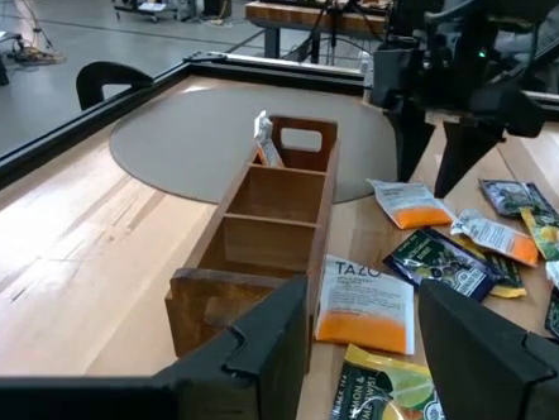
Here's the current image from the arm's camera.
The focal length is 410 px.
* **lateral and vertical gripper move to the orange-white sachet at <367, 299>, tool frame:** 1.2 cm to the right and 9.9 cm down.
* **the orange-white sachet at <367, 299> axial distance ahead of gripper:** 17.1 cm.
